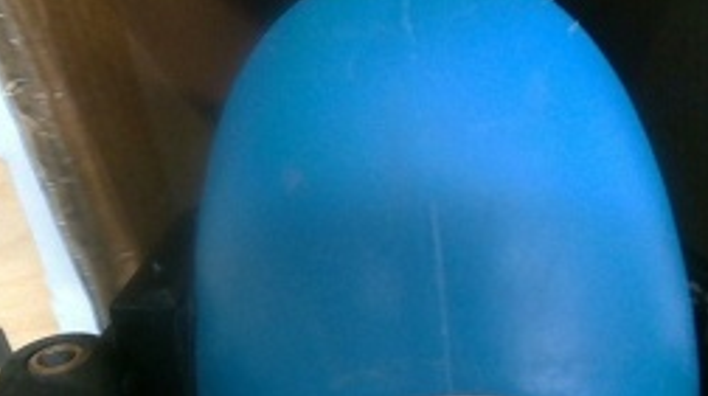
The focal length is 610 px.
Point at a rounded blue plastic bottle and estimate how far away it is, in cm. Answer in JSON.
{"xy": [439, 256], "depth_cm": 6.7}
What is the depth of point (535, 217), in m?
0.07
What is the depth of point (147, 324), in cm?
7.4
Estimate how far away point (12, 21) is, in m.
0.07
